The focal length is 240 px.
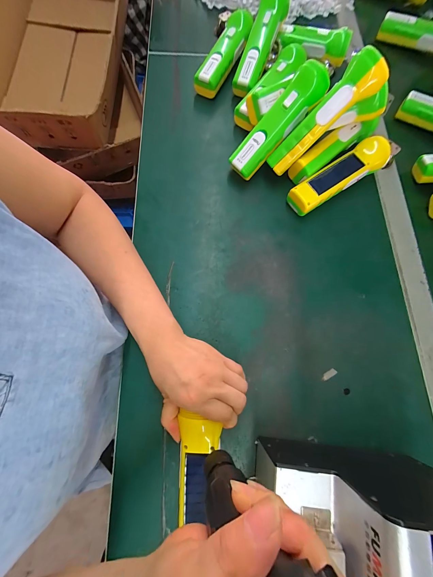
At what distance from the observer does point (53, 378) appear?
16.2 cm

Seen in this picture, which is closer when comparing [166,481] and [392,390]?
[166,481]

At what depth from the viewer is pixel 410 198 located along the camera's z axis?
1.402ft

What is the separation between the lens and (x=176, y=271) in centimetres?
34.0

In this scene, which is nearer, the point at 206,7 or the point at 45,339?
the point at 45,339

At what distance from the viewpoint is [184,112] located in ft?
1.398

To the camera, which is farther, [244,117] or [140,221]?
[244,117]

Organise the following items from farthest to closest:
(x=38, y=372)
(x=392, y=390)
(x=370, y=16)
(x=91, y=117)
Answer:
(x=370, y=16), (x=91, y=117), (x=392, y=390), (x=38, y=372)

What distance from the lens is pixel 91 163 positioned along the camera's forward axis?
452mm

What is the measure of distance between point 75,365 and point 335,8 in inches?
32.05

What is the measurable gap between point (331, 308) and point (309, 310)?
31 millimetres

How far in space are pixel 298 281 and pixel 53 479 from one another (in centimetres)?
32.7

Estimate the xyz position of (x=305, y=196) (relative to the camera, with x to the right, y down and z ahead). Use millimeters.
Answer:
(129, -134, 343)

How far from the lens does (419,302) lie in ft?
1.111

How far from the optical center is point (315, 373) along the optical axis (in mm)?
311

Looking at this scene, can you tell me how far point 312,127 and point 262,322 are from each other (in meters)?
0.277

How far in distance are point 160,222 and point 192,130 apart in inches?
7.39

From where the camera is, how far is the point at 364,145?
367 millimetres

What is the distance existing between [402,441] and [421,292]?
0.668ft

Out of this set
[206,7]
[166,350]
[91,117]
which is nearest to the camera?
[166,350]

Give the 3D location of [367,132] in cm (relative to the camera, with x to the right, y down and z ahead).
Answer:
(24.2, -25.0, 37.7)

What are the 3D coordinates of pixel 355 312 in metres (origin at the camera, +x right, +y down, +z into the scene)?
(0.197, 0.034, 0.332)

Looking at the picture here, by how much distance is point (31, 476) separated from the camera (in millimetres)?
146
